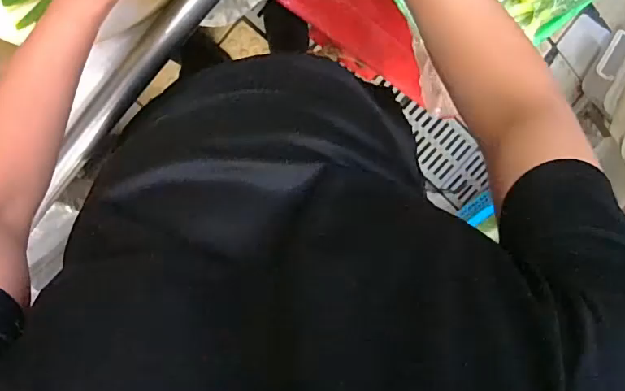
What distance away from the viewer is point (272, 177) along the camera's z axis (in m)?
0.323

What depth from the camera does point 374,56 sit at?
2.914ft

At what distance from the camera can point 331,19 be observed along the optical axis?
0.843 m

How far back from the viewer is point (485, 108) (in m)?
0.375

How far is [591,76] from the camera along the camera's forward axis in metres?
1.280
